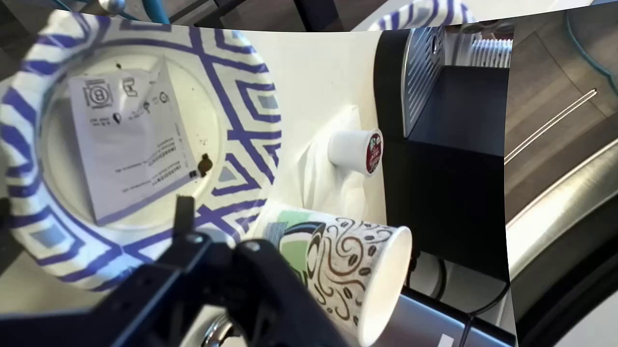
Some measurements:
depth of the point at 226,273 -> That's 0.104m.
